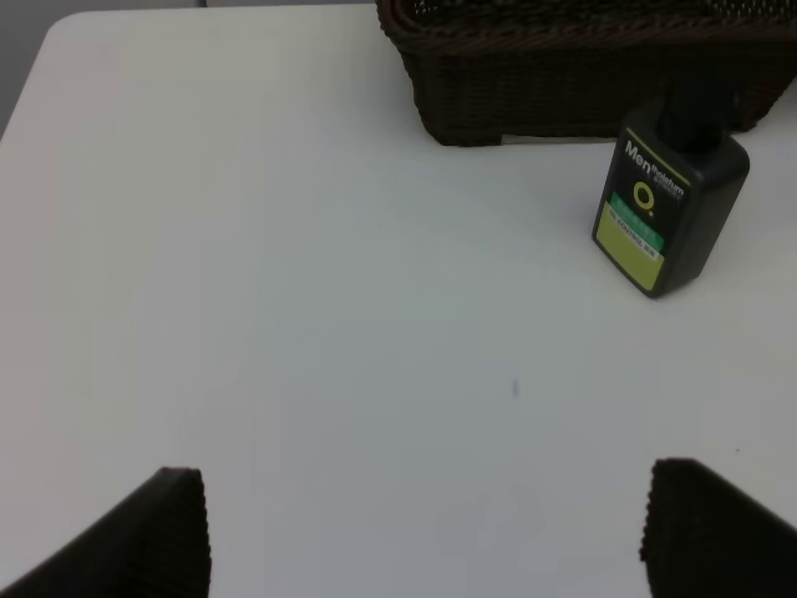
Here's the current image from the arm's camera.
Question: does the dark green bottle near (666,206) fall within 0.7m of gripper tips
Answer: yes

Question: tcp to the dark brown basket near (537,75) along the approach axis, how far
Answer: around 0.379m

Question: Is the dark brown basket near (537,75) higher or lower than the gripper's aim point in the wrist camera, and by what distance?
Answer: up 0.022m

